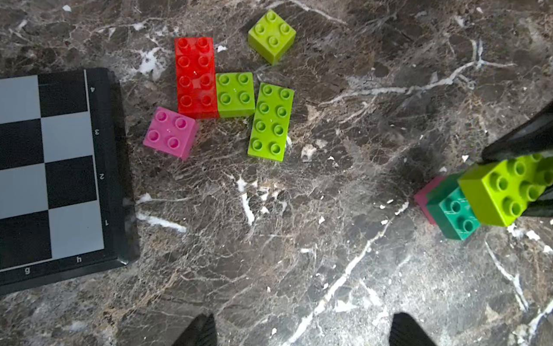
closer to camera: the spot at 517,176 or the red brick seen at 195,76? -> spot at 517,176
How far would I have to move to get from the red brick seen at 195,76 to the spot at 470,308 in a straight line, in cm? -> 31.6
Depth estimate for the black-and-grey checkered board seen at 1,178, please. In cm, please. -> 21.9
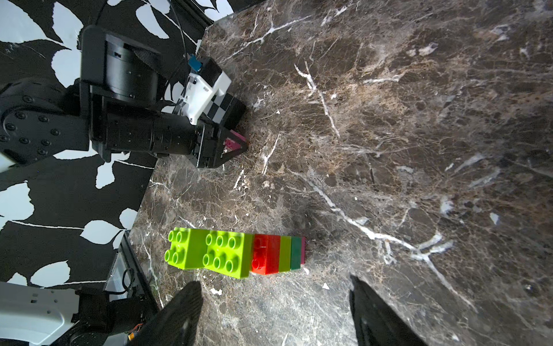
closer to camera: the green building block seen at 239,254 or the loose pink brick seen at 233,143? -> green building block
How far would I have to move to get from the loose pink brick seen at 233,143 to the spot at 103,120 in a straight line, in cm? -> 17.3
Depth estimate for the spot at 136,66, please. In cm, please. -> 20.9
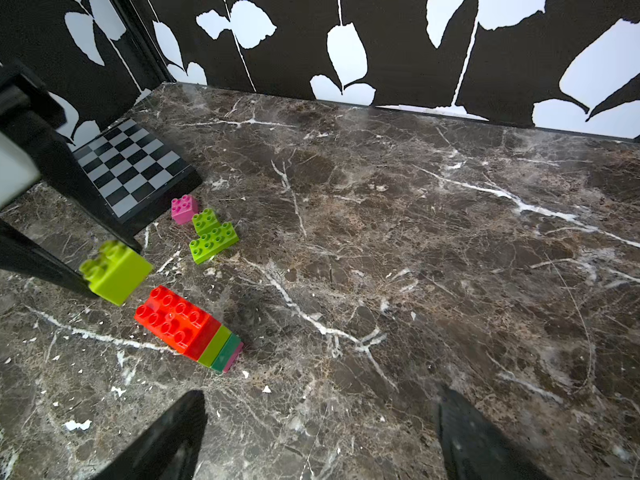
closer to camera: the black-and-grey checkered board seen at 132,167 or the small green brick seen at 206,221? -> small green brick
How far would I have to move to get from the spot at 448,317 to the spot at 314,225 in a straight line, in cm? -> 19.2
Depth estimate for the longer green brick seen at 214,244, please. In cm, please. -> 36.6
